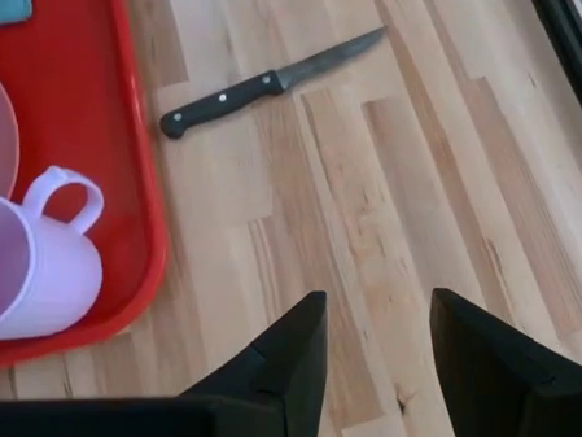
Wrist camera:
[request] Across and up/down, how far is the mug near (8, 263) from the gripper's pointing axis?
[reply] Left 9.6 inches; down 2.6 inches
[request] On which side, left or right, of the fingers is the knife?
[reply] Left
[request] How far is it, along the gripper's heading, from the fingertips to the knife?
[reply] About 10.9 inches
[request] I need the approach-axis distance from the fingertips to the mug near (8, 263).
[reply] About 6.8 inches
